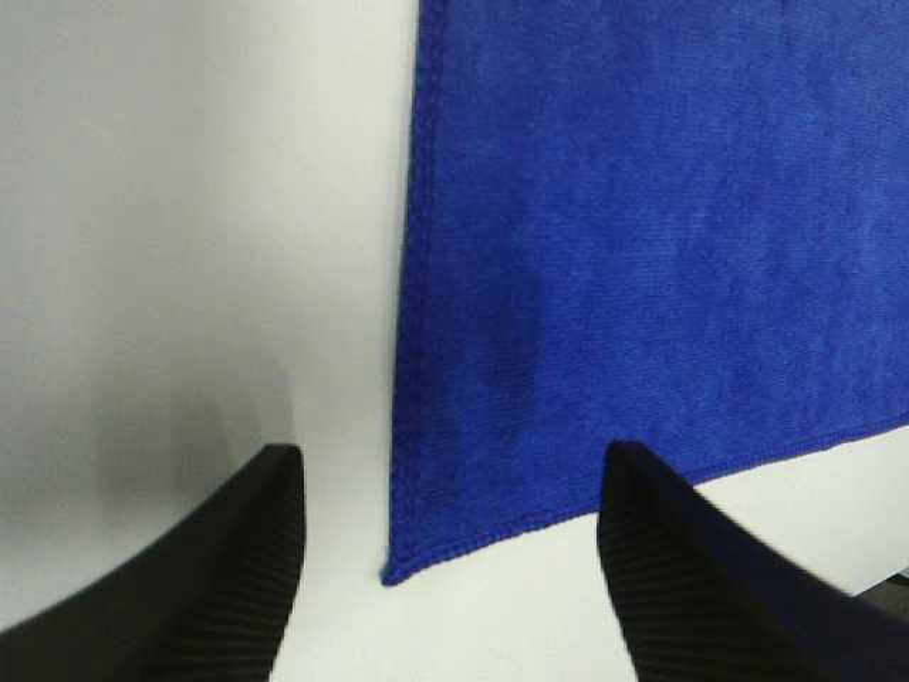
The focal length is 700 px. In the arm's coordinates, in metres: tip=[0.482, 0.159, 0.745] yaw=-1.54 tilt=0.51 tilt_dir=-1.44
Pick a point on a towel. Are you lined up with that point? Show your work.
Towel: at (658, 245)
Spot straight below the gripper: (402, 445)
Error right in the picture ≈ 0.067 m
Error up in the picture ≈ 0.032 m
Picture right, in the arm's axes = (cos(yaw), sin(yaw)) = (cos(-1.54), sin(-1.54)) = (0.031, -1.000)
Picture up, in the arm's axes = (-sin(yaw), cos(yaw)) = (1.000, 0.031)
Move = error right × picture right + error up × picture up = 0.067 × (0.031, -1.000) + 0.032 × (1.000, 0.031) = (0.034, -0.066) m
Goal = tip + move = (0.482, 0.159) + (0.034, -0.066) = (0.516, 0.093) m
Length of the move = √(0.034² + (-0.066)²) = 0.074 m
Lined up (within 0.02 m)? 0.074 ≥ 0.02, so no
